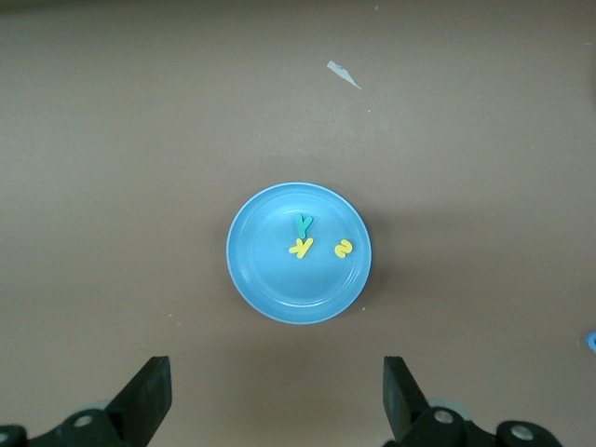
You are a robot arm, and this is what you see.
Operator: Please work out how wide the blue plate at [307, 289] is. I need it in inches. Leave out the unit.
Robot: 7.7
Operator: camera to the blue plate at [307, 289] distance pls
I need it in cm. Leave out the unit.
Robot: 50.7
